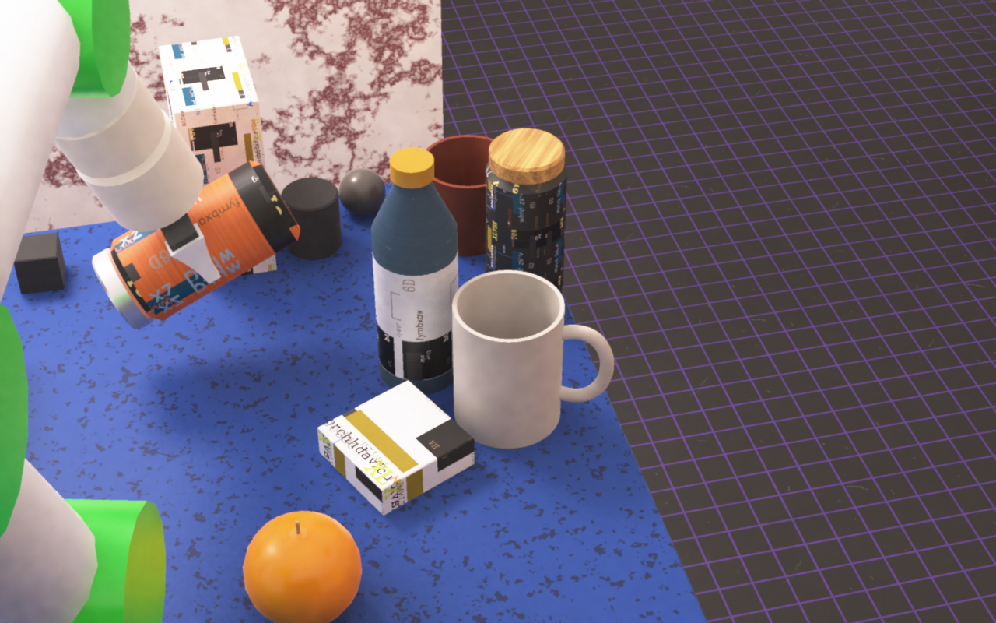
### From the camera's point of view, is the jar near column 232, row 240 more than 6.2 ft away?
no

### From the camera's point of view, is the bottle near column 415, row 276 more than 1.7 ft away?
yes

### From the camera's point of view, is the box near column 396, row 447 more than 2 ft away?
yes

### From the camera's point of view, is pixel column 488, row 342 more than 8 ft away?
no

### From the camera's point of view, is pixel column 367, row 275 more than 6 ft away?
no

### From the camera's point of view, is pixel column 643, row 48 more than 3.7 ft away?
yes

